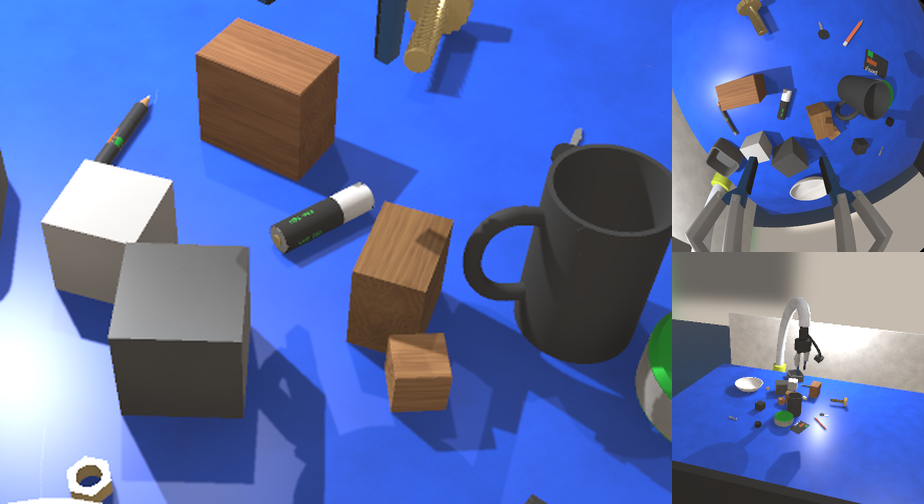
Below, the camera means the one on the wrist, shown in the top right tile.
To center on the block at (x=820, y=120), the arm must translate right.
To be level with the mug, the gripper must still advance 77 millimetres.
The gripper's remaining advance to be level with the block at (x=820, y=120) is 98 millimetres.
